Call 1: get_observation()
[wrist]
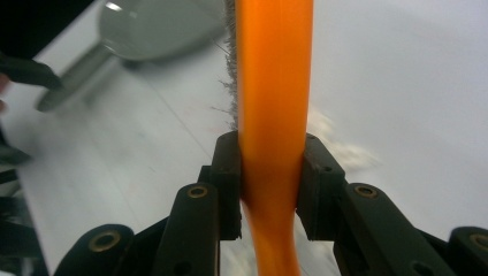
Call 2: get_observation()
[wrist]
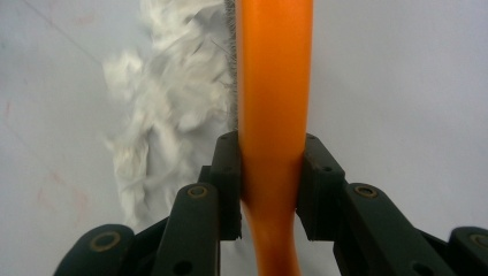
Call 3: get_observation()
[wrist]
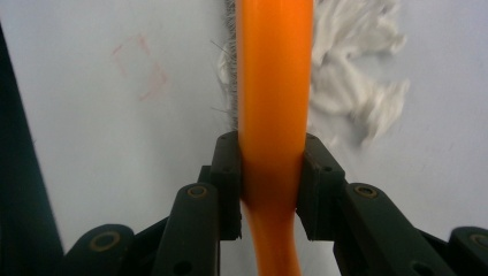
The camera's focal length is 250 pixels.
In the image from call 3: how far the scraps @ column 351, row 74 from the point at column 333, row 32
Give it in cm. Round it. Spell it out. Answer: three centimetres
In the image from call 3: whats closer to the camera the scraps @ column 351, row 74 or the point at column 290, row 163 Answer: the point at column 290, row 163
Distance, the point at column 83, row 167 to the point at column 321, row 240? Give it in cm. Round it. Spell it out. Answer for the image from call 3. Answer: seventeen centimetres
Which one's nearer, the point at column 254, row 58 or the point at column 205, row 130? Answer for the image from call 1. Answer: the point at column 254, row 58
